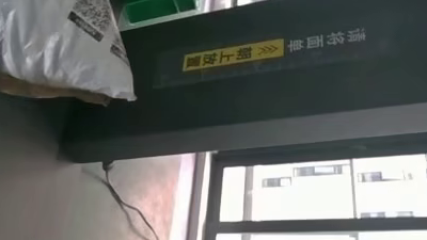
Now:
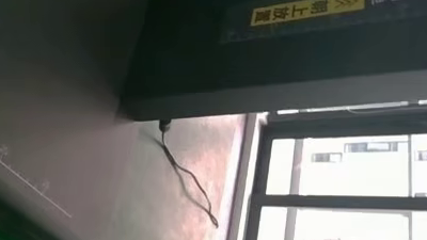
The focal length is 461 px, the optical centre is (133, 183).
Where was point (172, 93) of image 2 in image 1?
[110, 136]
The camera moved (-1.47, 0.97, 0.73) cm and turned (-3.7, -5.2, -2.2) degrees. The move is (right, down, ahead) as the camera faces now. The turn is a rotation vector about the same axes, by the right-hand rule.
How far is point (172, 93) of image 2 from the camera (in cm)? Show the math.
Same point in image 1: (110, 136)
Lens distortion: small
With the camera's turn undone = (110, 136) rotated by (3.7, 5.2, 2.2) degrees = (154, 106)
Parallax in x = 154 - 172 = -18 px
Pixels from centre = 154 - 133 = 21 px
Depth = (focal length * move right - pixels from centre * move ahead) / parallax = (461 * (-1.47) - 21 * 0.73) / (-18) = (-677.67 - 15.33) / (-18) = -693 / (-18) = 38.5 cm
